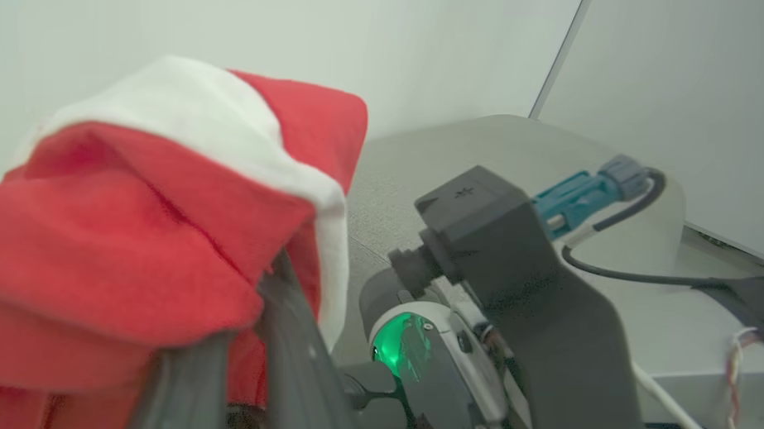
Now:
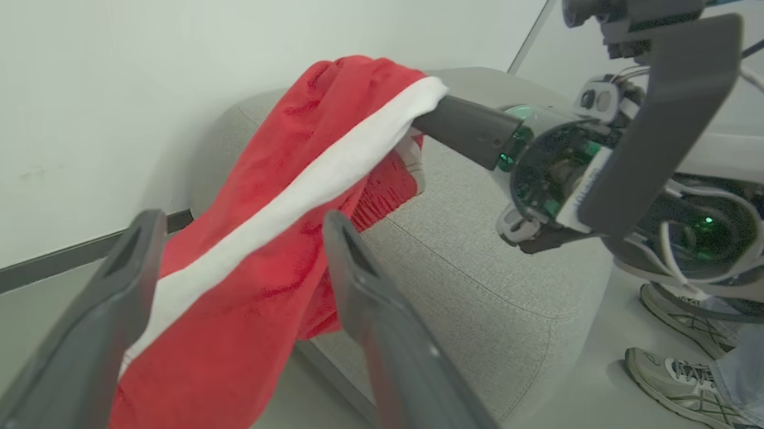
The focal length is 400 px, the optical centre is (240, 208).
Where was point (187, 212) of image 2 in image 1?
hidden
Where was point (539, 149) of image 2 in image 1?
moved
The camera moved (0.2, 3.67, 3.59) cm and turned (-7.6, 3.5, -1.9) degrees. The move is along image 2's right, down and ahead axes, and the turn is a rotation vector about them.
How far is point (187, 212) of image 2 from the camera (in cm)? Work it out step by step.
Match in image 1: hidden, so can't triangulate
Estimated depth ≈ 82.1 cm
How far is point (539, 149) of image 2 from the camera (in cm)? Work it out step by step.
Match in image 1: it moved, so can't triangulate
Estimated depth ≈ 18.3 cm
